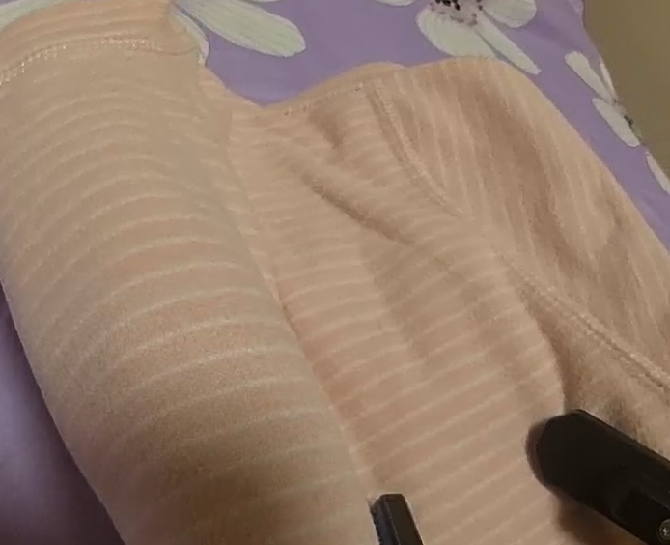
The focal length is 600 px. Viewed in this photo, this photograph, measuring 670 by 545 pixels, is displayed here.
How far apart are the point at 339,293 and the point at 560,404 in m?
0.063

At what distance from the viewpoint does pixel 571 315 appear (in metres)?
0.148

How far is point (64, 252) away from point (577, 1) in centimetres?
77.3

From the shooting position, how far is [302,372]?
0.096 meters

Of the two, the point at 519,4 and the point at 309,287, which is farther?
the point at 519,4

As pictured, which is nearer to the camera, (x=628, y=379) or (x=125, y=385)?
(x=125, y=385)

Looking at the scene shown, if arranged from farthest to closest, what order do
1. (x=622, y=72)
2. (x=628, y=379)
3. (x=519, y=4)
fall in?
1. (x=622, y=72)
2. (x=519, y=4)
3. (x=628, y=379)

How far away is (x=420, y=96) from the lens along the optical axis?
7.47 inches

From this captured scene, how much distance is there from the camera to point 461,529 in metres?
0.123

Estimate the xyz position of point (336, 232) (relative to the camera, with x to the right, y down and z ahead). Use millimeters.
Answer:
(0, -11, 160)

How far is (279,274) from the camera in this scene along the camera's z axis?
0.145 meters

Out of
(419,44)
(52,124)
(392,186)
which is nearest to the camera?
(52,124)

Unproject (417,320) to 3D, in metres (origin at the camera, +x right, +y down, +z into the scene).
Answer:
(0.021, 0.012, 0.148)

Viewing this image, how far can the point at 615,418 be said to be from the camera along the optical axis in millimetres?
136

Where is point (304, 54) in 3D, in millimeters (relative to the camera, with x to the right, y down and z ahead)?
(-17, -132, 342)

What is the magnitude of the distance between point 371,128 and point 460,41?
35.5cm

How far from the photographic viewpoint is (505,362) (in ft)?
0.475

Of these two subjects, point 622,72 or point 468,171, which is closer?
point 468,171

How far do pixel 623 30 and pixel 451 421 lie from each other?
1.139 m

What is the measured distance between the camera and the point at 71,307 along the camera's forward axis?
9.2 cm

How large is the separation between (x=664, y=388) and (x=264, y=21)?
30.7cm

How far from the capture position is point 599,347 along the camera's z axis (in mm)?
143

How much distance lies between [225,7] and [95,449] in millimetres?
317
